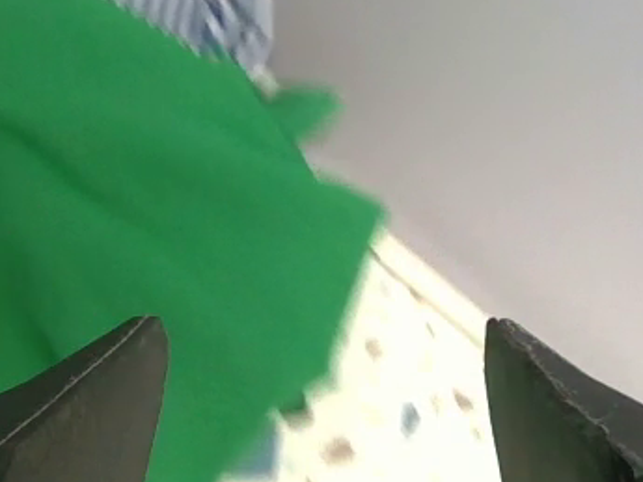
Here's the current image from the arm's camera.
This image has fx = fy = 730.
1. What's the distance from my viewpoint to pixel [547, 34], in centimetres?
Somewhere near 32.7 cm.
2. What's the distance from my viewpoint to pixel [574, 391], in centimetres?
Somewhere near 10.1 cm.
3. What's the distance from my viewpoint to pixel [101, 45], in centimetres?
Somewhere near 25.2 cm.
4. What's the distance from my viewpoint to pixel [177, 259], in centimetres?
Somewhere near 26.7 cm.
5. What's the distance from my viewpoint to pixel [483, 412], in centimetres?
Somewhere near 47.8 cm.
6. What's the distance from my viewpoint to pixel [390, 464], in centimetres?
Somewhere near 43.8 cm.
